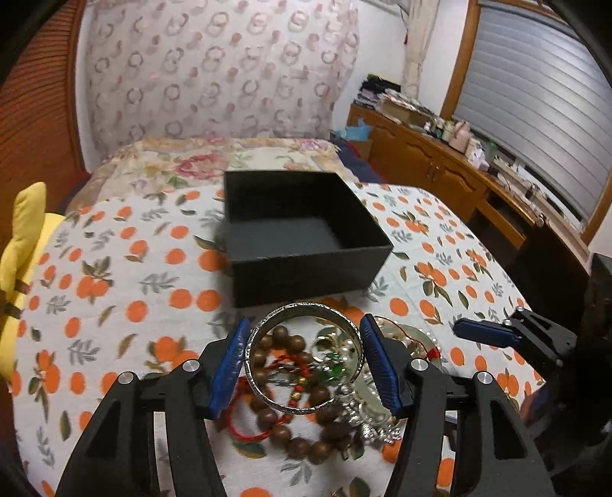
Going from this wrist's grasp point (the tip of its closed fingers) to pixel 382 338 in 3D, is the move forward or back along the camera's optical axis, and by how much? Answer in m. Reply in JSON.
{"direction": "back", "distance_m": 0.036}

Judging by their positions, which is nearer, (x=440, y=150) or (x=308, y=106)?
(x=440, y=150)

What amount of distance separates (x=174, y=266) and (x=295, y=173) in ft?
0.512

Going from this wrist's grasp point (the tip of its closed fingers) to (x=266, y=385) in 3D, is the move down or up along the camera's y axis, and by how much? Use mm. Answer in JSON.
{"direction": "down", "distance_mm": 49}

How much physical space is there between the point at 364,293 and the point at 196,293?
0.500ft

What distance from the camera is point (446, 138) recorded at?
1.396 meters

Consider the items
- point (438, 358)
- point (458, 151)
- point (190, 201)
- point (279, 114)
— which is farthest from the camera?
point (279, 114)

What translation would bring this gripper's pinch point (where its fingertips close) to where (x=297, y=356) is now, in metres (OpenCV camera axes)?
(-0.005, 0.031, 0.022)

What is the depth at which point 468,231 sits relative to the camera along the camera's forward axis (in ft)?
1.204

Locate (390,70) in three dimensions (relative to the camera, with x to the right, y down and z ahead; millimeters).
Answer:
(831, -1863, 1627)

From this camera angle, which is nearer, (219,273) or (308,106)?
(219,273)

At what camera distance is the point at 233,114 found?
1.628 m

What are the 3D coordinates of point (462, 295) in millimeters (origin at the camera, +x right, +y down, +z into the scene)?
(194, 43, 243)

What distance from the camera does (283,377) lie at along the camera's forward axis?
15.0 centimetres

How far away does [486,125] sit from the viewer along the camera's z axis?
3.785ft

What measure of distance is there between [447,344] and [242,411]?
19.3 centimetres

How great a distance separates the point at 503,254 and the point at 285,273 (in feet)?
5.164

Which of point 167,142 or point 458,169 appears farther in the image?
point 458,169

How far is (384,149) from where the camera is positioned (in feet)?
5.423

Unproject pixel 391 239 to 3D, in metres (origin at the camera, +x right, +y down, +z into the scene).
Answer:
(0.111, -0.026, 0.288)

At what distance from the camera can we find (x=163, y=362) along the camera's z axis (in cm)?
13.5

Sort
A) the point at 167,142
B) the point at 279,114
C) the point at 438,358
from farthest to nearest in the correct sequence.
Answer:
1. the point at 279,114
2. the point at 167,142
3. the point at 438,358

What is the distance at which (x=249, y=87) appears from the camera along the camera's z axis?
149.6 centimetres

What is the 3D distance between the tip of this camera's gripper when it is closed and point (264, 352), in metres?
0.044

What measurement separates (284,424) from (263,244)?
0.166 meters

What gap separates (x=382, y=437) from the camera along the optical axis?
120 millimetres

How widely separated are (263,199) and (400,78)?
233.3 cm
